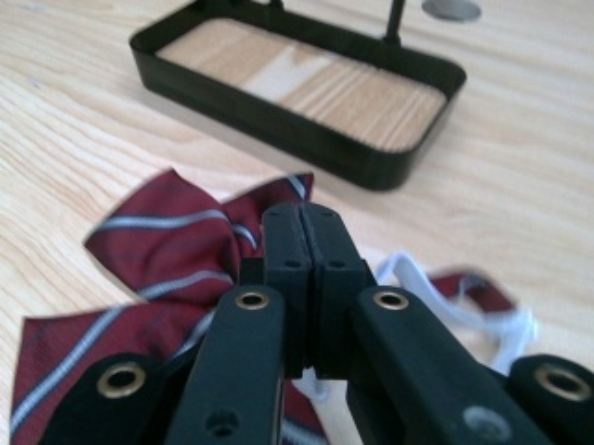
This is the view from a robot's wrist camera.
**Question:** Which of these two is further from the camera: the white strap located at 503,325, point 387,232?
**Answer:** Comparing how far the white strap located at 503,325 and point 387,232 are from the camera, the farther is point 387,232.

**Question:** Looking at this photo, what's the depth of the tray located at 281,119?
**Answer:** Relative to the camera, the tray located at 281,119 sits at a depth of 21.8 centimeters.

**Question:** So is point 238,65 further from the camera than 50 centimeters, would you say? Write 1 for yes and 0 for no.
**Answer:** 0

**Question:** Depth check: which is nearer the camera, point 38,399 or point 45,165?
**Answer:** Between point 38,399 and point 45,165, the one that comes first in depth is point 38,399.

